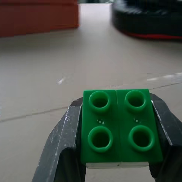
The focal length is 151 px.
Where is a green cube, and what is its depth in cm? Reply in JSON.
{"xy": [121, 125], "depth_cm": 6.6}
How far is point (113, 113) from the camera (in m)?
0.069
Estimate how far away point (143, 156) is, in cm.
6.0
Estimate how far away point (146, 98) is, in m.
0.071
